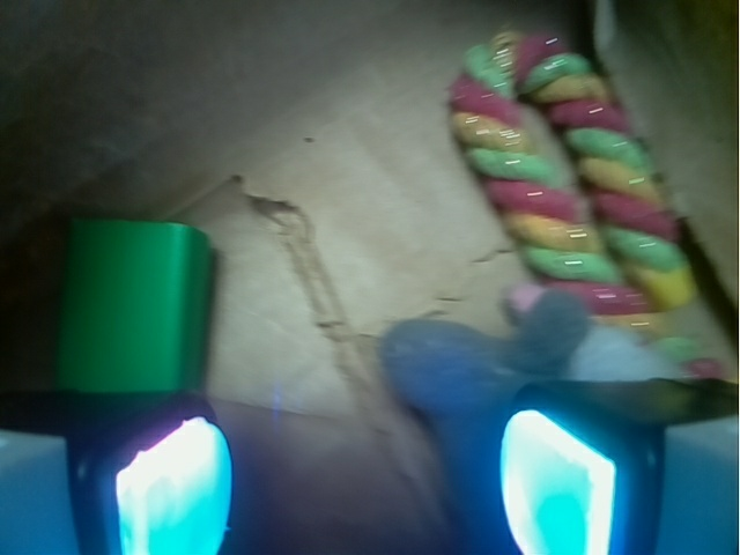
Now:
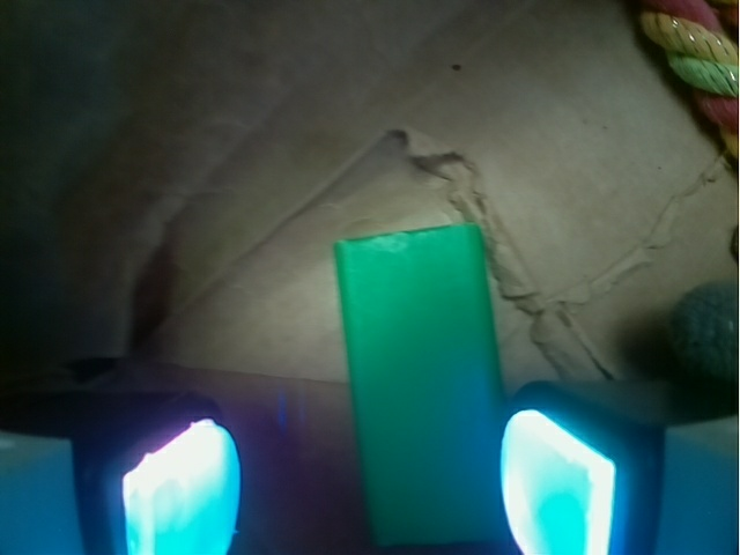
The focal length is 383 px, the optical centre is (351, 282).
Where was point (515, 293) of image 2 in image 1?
[328, 323]
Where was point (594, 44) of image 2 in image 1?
[420, 138]
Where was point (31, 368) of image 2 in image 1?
out of view
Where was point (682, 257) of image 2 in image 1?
[472, 310]
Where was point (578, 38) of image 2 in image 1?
[408, 133]
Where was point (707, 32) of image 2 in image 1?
[503, 133]
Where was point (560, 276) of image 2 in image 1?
[367, 314]
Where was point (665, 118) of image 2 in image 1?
[468, 200]
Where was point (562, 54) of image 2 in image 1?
[393, 143]
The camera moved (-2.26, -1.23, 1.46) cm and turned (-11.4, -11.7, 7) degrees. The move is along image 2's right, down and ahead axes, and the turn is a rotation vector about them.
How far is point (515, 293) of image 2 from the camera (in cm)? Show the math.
Match in image 1: (328, 323)
Lens distortion: small
Corrected for the turn = (328, 323) rotated by (11.4, 11.7, -7) degrees = (407, 244)
Shift in x = 407 - 515 = -108 px
Pixels from centre = 407 - 351 = 56 px
Depth = (focal length * move right - pixels from centre * move ahead) / shift = (383 * (-2.26) - 56 * 1.46) / (-108) = (-865.58 - 81.76) / (-108) = -947.34 / (-108) = 8.8 cm
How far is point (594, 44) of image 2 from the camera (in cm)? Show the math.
Match in image 1: (420, 138)
Lens distortion: too large to triangulate
Depth ≈ 8.7 cm
